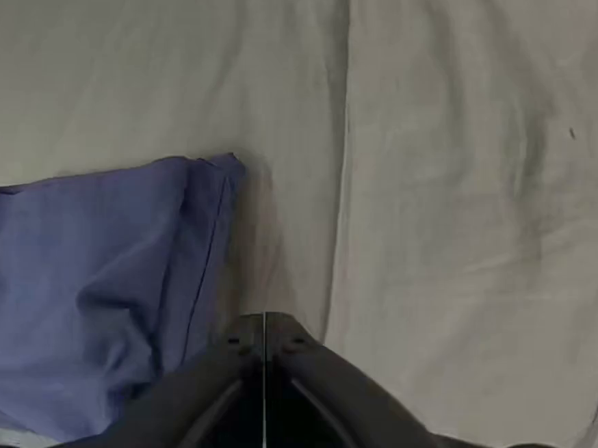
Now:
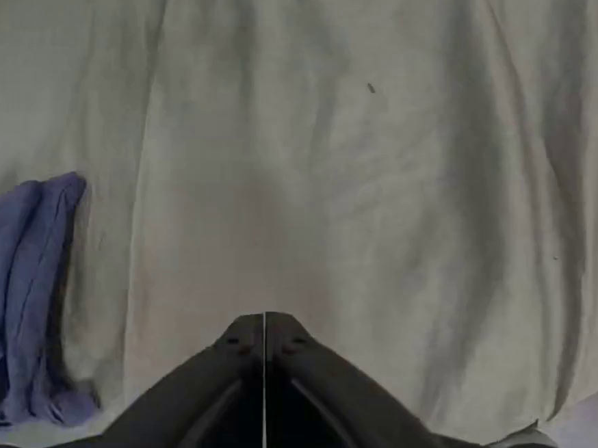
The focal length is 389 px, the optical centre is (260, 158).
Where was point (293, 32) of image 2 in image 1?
[494, 58]
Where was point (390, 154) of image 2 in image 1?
[589, 198]
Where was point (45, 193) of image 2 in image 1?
[197, 175]
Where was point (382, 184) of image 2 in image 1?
[583, 225]
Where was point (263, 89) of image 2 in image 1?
[472, 110]
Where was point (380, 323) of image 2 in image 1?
[576, 351]
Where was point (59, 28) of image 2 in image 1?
out of view
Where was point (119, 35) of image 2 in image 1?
[279, 11]
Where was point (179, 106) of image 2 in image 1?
[377, 107]
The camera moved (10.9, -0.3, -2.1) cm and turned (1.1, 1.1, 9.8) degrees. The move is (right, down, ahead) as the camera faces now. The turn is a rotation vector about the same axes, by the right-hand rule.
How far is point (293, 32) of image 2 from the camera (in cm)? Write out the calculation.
Same point in image 1: (494, 58)
Lens distortion: too large to triangulate
Depth ≈ 23.5 cm
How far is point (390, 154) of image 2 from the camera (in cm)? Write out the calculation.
Same point in image 1: (589, 198)
Lens distortion: too large to triangulate
Depth ≈ 18.1 cm
